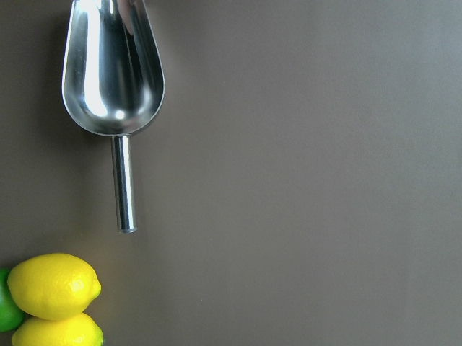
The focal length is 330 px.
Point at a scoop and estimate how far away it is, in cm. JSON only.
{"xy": [112, 75], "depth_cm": 34.5}
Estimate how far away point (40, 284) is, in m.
0.33
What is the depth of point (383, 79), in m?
0.38
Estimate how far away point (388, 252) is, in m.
0.41
